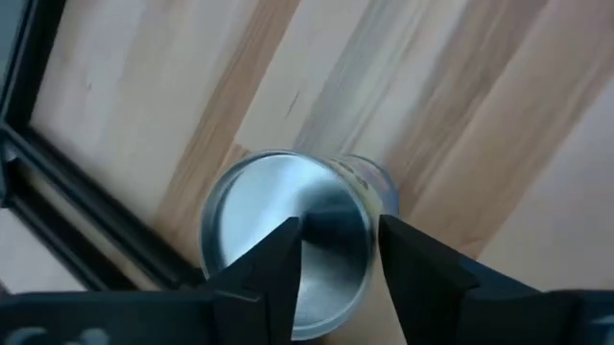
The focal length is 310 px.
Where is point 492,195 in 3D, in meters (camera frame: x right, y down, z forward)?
(0.104, 0.012, 0.176)

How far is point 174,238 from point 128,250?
40 mm

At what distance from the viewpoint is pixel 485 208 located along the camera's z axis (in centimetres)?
17.7

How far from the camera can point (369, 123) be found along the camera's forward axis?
197mm

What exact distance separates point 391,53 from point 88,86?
268 millimetres

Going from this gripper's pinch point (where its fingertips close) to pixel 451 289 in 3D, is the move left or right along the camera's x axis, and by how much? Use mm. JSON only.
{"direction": "right", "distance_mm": 18}

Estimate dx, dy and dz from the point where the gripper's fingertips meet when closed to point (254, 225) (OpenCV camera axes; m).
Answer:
(-0.031, 0.000, 0.006)

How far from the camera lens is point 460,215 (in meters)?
0.182

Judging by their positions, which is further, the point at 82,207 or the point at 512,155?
the point at 82,207

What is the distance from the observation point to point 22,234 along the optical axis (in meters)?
0.305

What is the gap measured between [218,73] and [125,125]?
103mm

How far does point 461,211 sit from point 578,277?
0.066 metres

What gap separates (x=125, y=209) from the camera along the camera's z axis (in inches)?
10.70

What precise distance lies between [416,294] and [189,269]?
0.706 ft

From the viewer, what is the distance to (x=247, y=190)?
11.6cm

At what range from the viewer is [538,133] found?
0.167 metres

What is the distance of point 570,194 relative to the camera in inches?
6.44

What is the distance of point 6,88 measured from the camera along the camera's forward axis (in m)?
0.299

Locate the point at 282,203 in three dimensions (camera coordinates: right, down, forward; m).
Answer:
(-0.010, 0.010, 0.112)

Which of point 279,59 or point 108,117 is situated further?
point 108,117

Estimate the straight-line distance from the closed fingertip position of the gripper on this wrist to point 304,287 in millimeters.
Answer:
24

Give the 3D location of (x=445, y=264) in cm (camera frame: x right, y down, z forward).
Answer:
(3.0, 2.0, 6.9)

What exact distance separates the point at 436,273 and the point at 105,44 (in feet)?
1.056

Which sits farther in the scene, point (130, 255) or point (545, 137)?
point (130, 255)

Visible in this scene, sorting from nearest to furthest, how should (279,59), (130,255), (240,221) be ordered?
(240,221) < (279,59) < (130,255)

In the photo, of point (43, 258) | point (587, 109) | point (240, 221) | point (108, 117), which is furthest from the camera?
point (43, 258)

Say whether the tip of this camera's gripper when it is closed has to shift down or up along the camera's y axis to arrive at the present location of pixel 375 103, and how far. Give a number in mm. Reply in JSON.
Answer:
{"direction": "up", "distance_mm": 65}
